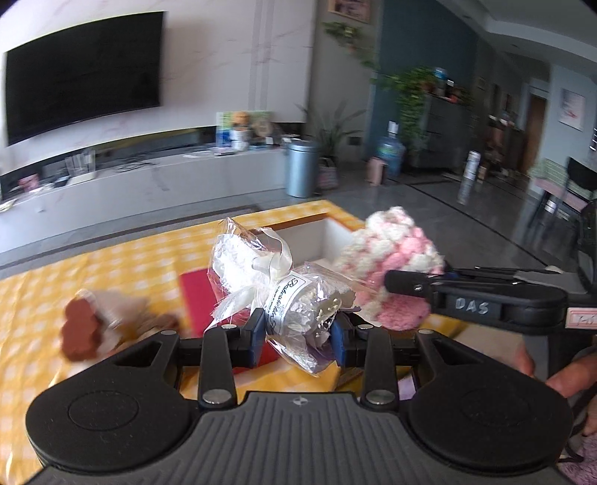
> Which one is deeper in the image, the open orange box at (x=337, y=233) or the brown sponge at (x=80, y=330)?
open orange box
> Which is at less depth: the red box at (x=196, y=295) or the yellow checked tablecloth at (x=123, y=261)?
red box
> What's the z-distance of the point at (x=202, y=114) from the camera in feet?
5.8
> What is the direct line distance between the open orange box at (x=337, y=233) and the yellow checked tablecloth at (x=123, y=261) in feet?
1.6
